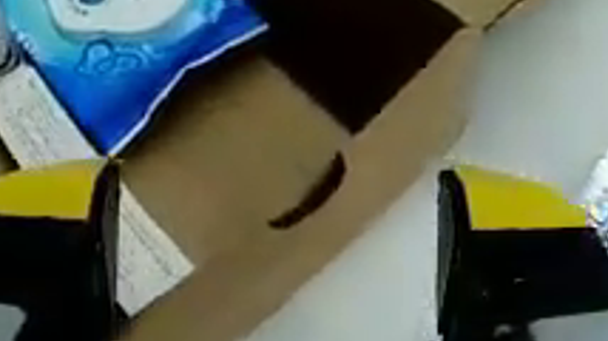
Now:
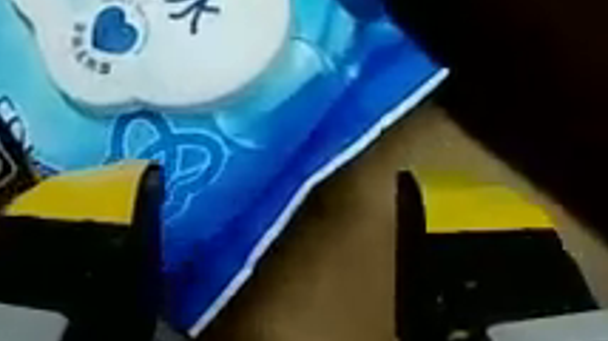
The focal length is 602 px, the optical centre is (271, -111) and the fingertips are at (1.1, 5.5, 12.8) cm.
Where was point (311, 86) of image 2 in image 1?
[195, 31]
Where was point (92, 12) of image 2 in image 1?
out of view
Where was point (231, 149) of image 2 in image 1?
[148, 60]
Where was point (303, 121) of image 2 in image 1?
[187, 46]
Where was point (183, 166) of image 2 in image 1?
[120, 67]
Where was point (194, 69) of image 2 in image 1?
[134, 16]
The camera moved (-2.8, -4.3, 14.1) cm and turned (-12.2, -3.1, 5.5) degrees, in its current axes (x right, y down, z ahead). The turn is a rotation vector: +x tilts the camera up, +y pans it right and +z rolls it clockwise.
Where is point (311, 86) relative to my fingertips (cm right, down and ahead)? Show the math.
In image 1: (195, 31)
Lens distortion: small
With the camera's turn undone = (195, 31) rotated by (12.2, 3.1, -5.5) degrees = (237, -95)
Shift in y = -95 - 86 = -181 px
Pixels from centre = -95 - (-111) = 16 px
Depth = (focal length × move down - pixels from centre × move ahead) / shift = (602 × (-4.3) - 16 × 14.1) / (-181) = (-2588.6 - 225.6) / (-181) = -2814.2 / (-181) = 15.5 cm
Right of the camera ≈ 1.1 cm
Down from the camera ≈ 5.3 cm
Offset = (right, down, depth) - fingertips = (1.1, 5.3, 15.5) - (1.1, 5.5, 12.8) = (0.0, -0.2, 2.7) cm
Is that point where the fingertips would close? no
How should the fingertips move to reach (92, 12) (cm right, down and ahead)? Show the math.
In image 1: out of view, so can't triangulate
Depth by eye ≈ 17.1 cm
Right of the camera ≈ -5.3 cm
Down from the camera ≈ 3.7 cm
Offset = (right, down, depth) - fingertips = (-5.3, 3.7, 17.1) - (1.1, 5.5, 12.8) = (-6.4, -1.8, 4.3) cm
Is that point where the fingertips would close? no
